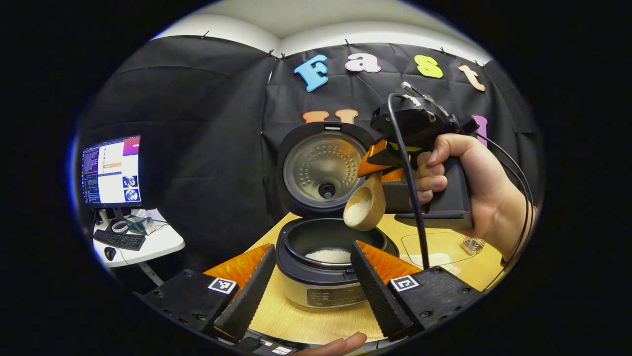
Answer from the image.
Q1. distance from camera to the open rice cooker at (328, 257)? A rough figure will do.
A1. about 13 inches

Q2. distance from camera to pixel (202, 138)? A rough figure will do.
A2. about 25 inches

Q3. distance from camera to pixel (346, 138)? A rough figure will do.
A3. about 11 inches

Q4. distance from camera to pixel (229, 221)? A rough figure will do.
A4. about 30 inches

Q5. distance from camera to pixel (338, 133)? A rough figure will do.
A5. about 11 inches

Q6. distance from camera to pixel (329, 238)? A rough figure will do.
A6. about 14 inches

